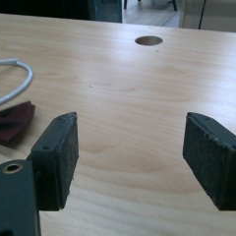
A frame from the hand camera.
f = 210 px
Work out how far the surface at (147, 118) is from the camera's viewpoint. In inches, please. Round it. 9 in
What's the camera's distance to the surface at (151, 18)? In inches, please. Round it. 106 in
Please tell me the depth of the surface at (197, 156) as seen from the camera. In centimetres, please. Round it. 9 cm
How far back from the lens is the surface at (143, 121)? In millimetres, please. 216 mm
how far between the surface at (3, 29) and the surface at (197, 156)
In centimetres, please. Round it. 55 cm
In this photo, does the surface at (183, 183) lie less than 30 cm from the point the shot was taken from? Yes
